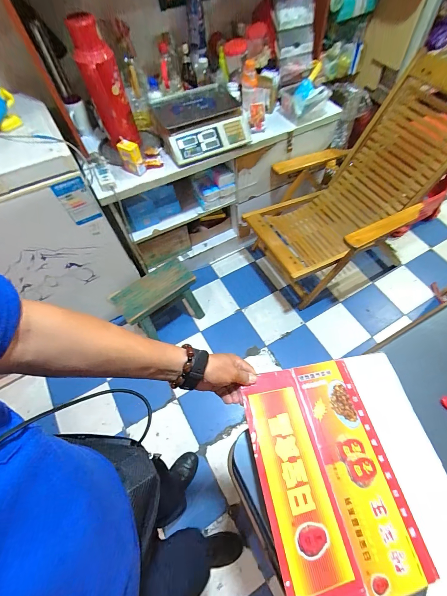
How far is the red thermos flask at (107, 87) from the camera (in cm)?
102.6
